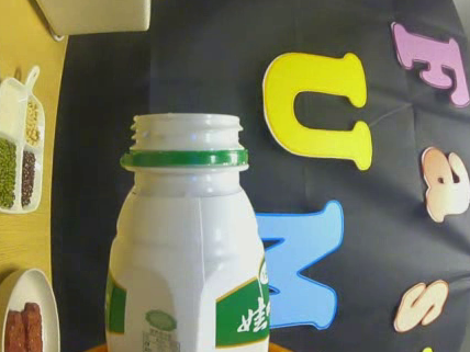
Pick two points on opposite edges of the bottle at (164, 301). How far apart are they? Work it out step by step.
Actual size ≈ 5.0 cm
Opposite edges: (105, 301), (268, 301)
Size in pixels = 268 - 105 = 163 px
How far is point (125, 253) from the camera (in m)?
0.10
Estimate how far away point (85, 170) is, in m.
0.74
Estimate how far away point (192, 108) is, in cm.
78.3
